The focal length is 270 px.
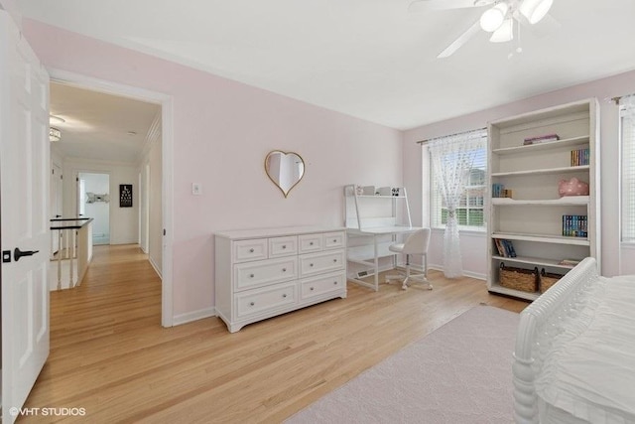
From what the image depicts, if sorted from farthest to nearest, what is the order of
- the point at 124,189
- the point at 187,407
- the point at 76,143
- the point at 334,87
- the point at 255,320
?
the point at 124,189
the point at 76,143
the point at 334,87
the point at 255,320
the point at 187,407

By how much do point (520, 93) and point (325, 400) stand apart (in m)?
3.94

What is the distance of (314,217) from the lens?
366 centimetres

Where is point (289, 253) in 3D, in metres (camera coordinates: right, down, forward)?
(-0.29, 0.42, 2.74)

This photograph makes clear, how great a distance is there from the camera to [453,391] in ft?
5.30

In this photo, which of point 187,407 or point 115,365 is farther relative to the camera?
point 115,365

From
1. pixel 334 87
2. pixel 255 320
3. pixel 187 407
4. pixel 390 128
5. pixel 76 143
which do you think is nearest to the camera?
pixel 187 407

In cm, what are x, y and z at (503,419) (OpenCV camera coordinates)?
(96, 107, 139)

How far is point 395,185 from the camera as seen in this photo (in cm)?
485

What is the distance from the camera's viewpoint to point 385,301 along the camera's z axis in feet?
10.3

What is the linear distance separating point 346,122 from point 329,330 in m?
2.92

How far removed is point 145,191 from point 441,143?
609cm

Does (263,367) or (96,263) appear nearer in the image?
(263,367)

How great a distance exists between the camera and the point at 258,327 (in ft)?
8.16

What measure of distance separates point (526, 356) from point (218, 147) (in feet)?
9.19

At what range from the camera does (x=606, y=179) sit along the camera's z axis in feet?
9.37

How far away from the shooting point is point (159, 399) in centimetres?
156

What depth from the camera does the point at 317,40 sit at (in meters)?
2.24

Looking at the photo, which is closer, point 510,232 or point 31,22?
point 31,22

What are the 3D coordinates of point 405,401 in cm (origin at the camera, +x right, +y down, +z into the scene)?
(50, 108, 154)

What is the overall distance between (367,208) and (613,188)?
2.75 metres

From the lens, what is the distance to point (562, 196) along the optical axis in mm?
2994

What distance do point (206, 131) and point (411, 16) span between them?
204cm
